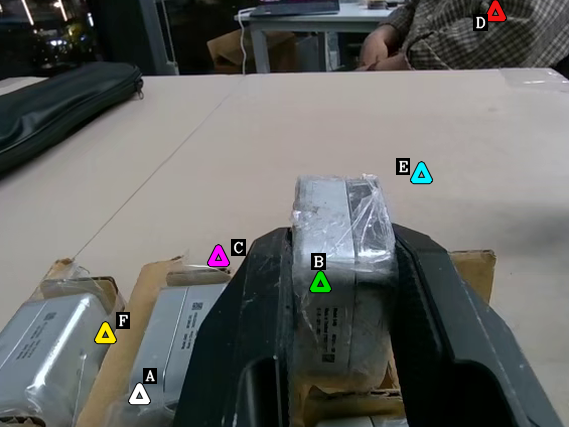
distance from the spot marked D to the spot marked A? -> About 77.3 cm.
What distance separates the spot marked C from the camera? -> About 21.7 cm.
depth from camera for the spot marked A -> About 10.0 cm.
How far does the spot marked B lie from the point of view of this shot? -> About 7.9 cm.
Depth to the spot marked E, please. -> About 27.9 cm.
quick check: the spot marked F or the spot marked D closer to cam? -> The spot marked F.
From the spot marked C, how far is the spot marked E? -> About 15.7 cm.
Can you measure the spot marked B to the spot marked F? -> About 9.6 cm.
